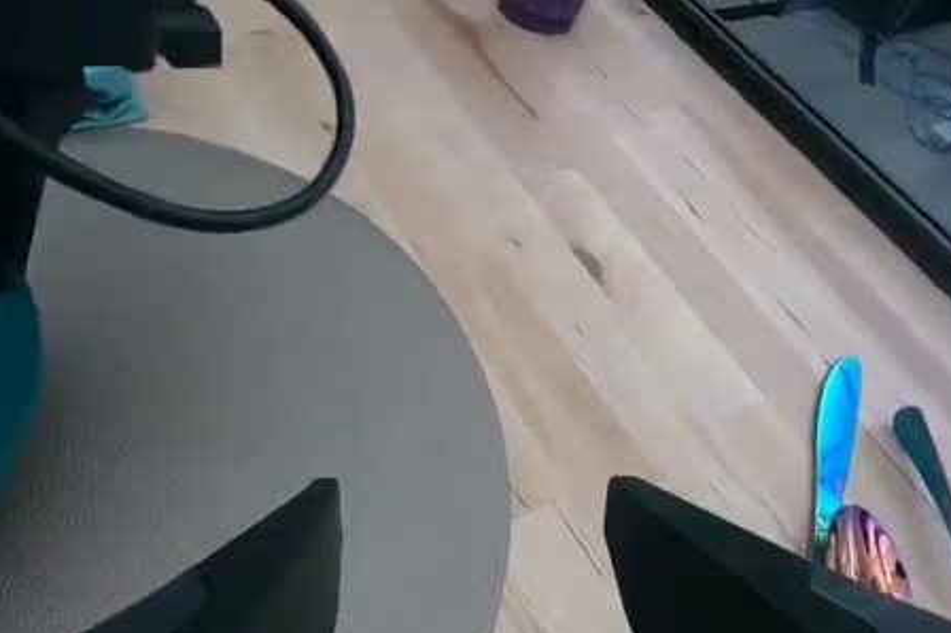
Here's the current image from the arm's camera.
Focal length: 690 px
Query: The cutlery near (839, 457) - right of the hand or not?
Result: yes
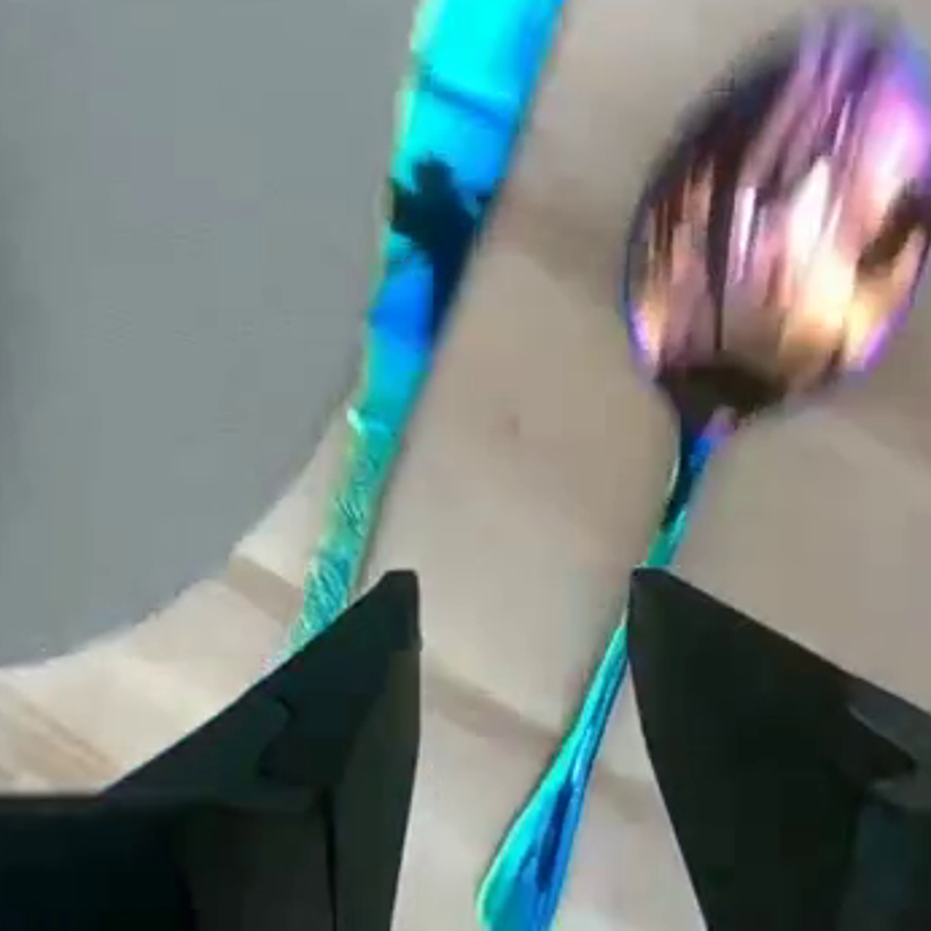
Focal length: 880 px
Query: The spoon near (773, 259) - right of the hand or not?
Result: yes
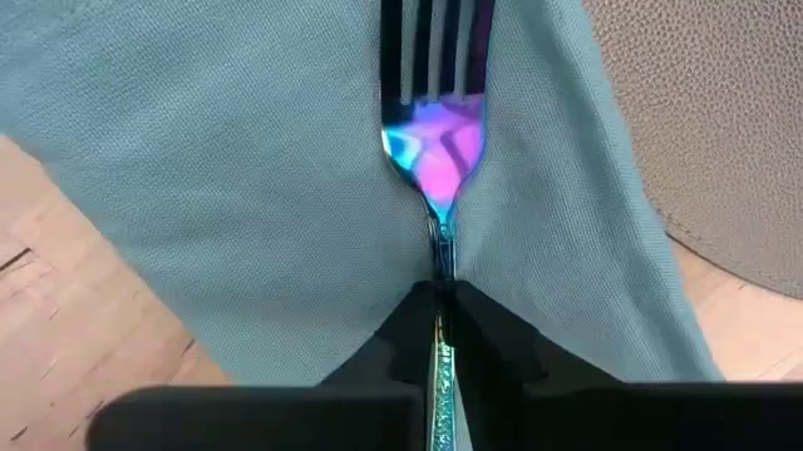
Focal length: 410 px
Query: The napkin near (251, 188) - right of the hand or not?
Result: no
